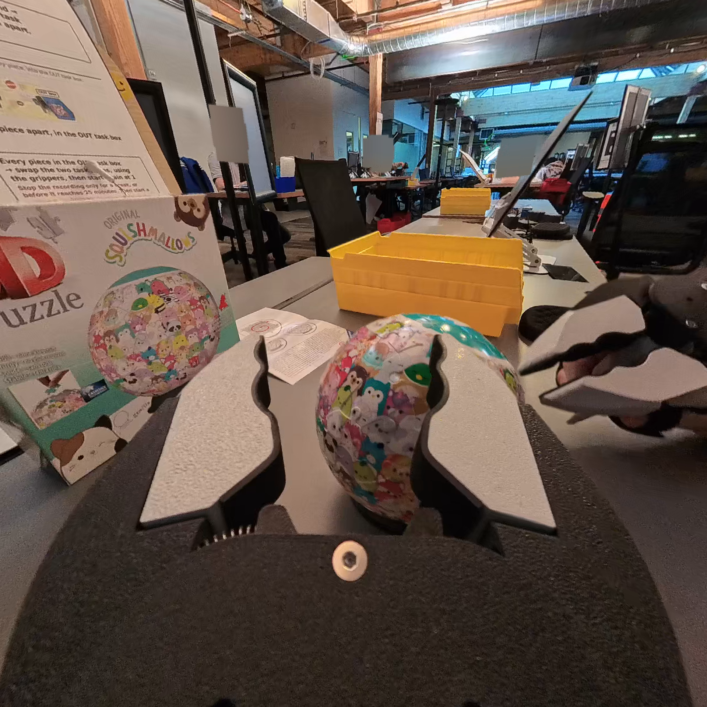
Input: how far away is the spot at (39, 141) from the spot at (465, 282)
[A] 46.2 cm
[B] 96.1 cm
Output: A
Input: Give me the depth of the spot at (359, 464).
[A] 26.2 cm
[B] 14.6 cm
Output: B
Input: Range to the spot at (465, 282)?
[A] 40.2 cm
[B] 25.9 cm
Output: A
